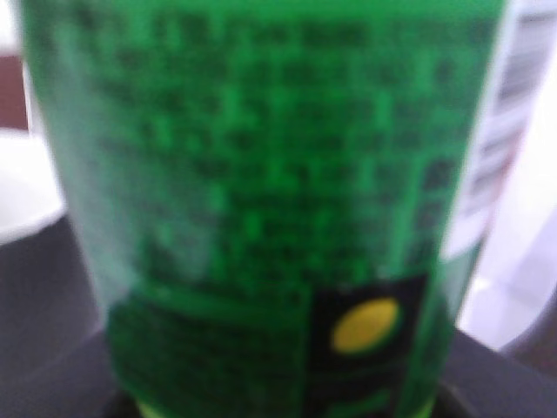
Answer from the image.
Query: Along the viewing direction, how far away is the spot at (105, 380) in centimeters? Tell me briefly.
Result: Looks like 6.7 centimeters.
Query: Along the viewing direction, how far away is the spot at (445, 32) in centimeters? Tell me briefly.
Result: Looks like 4.0 centimeters.
Query: Along the viewing direction, how far away is the spot at (264, 291) in centimeters? Tell me briefly.
Result: Looks like 5.0 centimeters.
Query: Along the viewing direction, how far away is the spot at (508, 401) in centimeters? Tell me briefly.
Result: Looks like 6.2 centimeters.
Query: Along the viewing direction, how far away is the spot at (298, 88) in centimeters? Tell me briefly.
Result: Looks like 4.0 centimeters.
Query: Along the viewing direction, how far away is the spot at (396, 142) in centimeters? Tell me briefly.
Result: Looks like 4.4 centimeters.
Query: Give the depth of the spot at (203, 285) relative to the camera. Measure in centimeters. Tell me briefly.
Result: The camera is 5.1 centimeters from the spot at (203, 285).
Query: Find the real distance, not the image one, between the spot at (264, 291) and the spot at (298, 88). Measure in centimeters. Tell me briefly.
Result: The distance is about 2.4 centimeters.
